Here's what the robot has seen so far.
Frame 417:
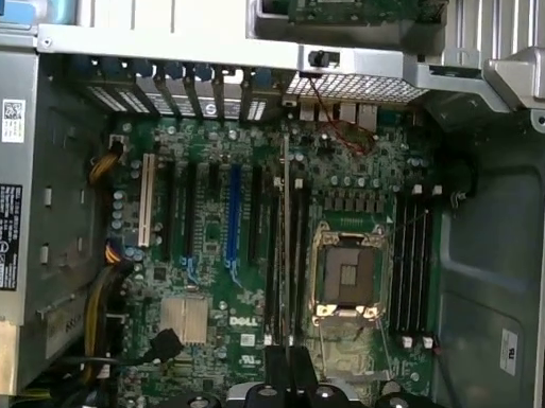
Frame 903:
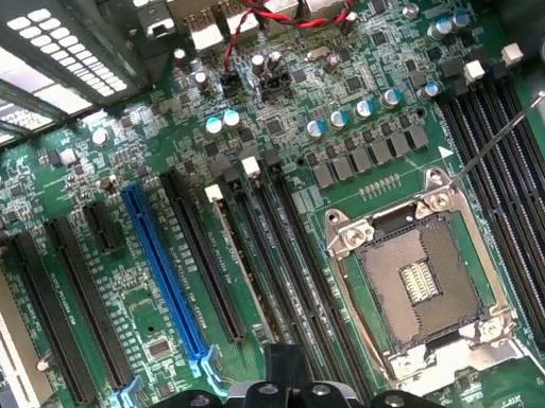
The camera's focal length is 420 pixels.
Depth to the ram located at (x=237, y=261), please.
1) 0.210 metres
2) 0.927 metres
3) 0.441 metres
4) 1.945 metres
1
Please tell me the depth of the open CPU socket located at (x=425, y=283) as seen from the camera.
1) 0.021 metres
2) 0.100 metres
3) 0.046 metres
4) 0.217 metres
4
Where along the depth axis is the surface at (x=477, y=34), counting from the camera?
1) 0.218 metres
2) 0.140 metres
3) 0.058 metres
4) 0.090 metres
1
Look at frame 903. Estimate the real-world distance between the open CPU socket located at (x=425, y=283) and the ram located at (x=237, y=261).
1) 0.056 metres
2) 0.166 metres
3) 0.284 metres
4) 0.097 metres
4
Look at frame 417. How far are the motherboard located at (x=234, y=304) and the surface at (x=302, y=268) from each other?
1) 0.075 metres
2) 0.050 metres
1
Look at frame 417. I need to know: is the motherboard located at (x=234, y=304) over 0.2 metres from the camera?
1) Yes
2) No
1
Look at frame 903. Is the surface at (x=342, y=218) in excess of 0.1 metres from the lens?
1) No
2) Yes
2
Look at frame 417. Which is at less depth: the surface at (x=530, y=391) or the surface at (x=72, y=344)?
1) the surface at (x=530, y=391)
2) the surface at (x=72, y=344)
1
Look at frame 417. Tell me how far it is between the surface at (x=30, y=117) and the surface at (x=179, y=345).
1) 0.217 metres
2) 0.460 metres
1
